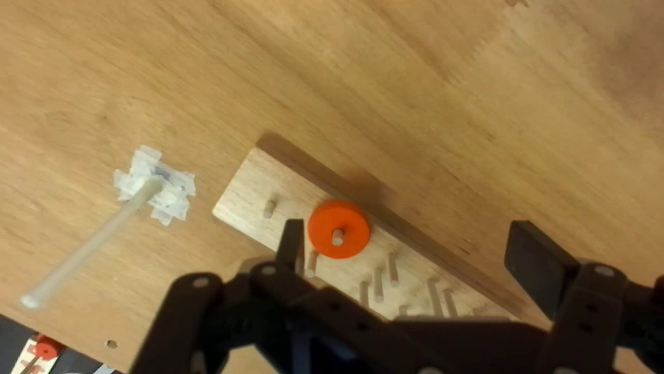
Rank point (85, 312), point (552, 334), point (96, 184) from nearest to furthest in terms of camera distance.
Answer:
point (552, 334)
point (96, 184)
point (85, 312)

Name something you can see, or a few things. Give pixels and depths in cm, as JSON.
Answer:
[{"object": "small pale wooden board", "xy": [259, 182], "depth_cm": 22.0}, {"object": "bright orange round disc", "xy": [353, 229], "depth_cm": 21.4}]

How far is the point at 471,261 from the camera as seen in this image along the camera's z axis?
0.818ft

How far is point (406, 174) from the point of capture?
22.4cm

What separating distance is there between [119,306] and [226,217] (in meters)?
0.122

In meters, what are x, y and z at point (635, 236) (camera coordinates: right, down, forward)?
(0.187, 0.029, 0.236)

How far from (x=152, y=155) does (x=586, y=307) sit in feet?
0.726

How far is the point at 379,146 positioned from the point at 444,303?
10.9cm

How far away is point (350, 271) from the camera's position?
0.245 meters

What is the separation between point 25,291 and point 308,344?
28.4 cm

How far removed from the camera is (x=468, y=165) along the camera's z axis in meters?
0.221

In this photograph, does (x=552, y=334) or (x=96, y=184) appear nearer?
(x=552, y=334)

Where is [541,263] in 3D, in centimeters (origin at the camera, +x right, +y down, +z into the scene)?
(7.3, 2.6, 13.4)

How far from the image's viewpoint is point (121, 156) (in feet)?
0.746

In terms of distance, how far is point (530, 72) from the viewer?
19.7 centimetres

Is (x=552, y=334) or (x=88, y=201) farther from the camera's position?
(x=88, y=201)

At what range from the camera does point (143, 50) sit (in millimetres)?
201

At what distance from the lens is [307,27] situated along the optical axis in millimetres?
192
